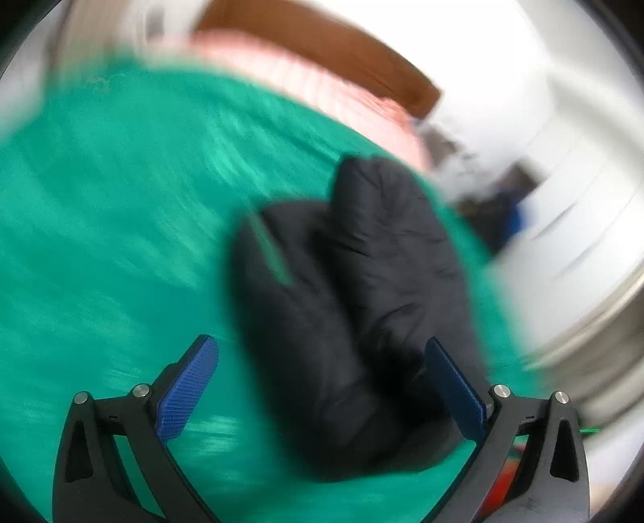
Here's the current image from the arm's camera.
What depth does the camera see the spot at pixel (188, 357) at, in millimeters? 83 millimeters
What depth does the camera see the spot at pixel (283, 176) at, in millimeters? 383 millimeters
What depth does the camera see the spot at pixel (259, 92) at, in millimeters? 613 millimeters
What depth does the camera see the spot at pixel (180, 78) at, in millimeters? 425 millimeters
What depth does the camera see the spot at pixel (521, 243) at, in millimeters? 1542 millimeters
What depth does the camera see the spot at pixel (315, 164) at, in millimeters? 476 millimeters
